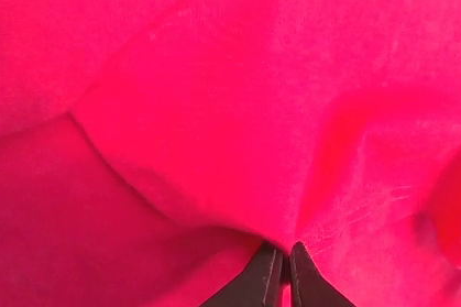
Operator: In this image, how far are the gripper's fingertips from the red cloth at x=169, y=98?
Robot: I estimate 6.2 centimeters.
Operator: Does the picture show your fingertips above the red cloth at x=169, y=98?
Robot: No.
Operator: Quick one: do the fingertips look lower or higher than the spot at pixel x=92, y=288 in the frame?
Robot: In the frame, the fingertips appear higher than the spot at pixel x=92, y=288.
